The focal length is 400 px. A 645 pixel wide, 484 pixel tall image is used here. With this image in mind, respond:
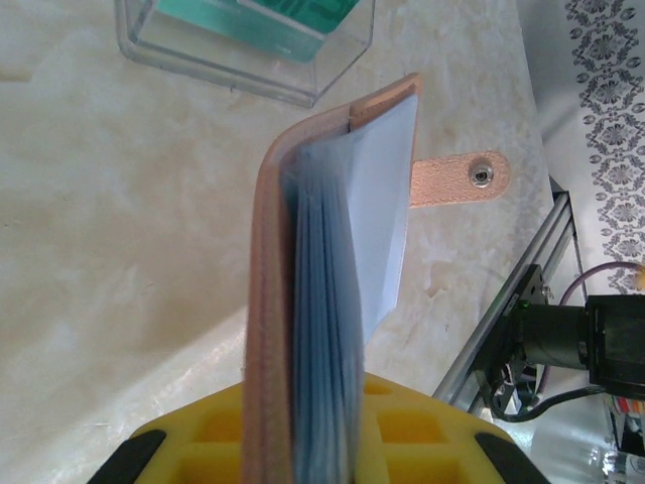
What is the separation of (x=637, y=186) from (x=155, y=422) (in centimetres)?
70.5

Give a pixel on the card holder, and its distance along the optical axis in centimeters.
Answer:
(302, 303), 5.8 centimeters

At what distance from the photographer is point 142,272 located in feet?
0.514

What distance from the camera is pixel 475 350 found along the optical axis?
36.1cm

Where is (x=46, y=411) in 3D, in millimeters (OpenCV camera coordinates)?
(-90, 56, 132)

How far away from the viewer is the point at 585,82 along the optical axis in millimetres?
549

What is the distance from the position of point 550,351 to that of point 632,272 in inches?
13.87

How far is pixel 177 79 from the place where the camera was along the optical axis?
171mm

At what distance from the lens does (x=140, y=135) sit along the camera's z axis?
0.521ft

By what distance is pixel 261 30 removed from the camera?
18.6 centimetres

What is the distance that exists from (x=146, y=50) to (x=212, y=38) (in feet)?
0.114

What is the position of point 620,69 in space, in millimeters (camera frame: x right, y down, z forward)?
(404, -234, 520)

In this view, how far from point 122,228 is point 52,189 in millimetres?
26

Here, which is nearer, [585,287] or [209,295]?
[209,295]

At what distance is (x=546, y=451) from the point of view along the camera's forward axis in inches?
19.39

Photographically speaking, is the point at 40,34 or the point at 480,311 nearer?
the point at 40,34

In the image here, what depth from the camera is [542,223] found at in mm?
526

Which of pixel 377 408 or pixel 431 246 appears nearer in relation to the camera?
pixel 377 408
